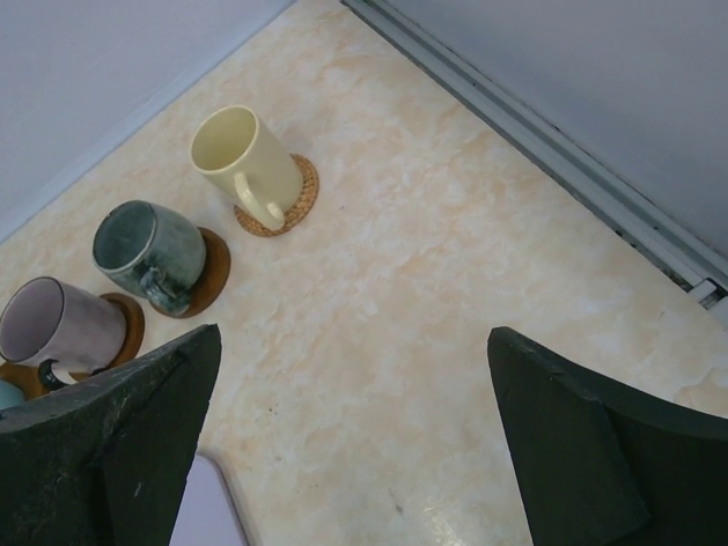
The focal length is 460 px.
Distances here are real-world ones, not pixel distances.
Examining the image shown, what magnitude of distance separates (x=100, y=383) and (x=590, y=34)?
14.56 inches

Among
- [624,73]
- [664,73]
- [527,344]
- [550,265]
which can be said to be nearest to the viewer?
[527,344]

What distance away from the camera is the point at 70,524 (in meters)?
0.07

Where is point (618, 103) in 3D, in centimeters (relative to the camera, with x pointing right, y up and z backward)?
(19.5, 13.0, -34.5)

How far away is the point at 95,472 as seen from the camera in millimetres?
81

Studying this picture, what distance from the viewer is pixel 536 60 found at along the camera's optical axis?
1.312ft

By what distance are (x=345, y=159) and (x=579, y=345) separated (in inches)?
12.11

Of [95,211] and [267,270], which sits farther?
[95,211]

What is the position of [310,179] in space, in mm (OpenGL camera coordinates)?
(-59, 104, -508)

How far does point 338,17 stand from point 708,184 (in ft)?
1.60

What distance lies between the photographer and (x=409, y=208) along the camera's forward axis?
0.46 metres

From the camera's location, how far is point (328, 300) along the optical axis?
1.475 ft

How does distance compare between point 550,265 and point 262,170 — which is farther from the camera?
point 262,170

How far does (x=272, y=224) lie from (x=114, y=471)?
374 millimetres

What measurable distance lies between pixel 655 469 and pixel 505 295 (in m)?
0.33

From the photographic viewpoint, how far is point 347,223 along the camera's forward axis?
476 millimetres

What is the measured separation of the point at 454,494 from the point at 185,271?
12.83 inches

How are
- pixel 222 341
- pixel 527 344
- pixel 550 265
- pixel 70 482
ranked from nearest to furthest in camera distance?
pixel 70 482, pixel 527 344, pixel 550 265, pixel 222 341

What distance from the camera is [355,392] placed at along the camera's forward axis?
0.41 meters

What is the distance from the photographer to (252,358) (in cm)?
45.3

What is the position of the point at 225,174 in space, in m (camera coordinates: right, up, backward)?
(-0.130, 0.092, -0.424)

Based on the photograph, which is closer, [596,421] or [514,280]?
[596,421]

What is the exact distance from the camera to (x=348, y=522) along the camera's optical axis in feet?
1.20
